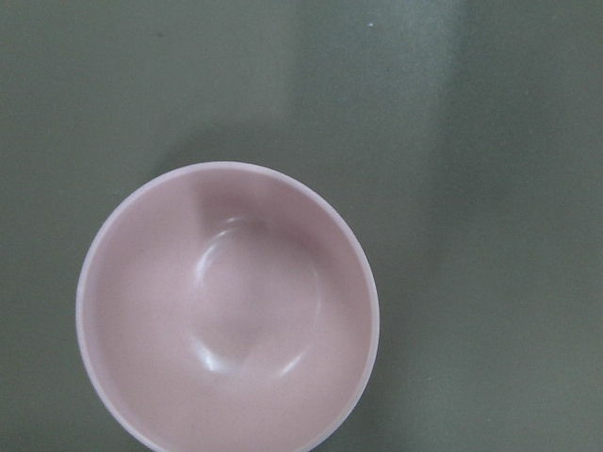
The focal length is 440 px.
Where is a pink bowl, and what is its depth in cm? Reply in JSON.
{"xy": [229, 308], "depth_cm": 24.3}
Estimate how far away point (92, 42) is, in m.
0.252
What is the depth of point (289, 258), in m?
0.242
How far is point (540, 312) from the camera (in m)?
0.229
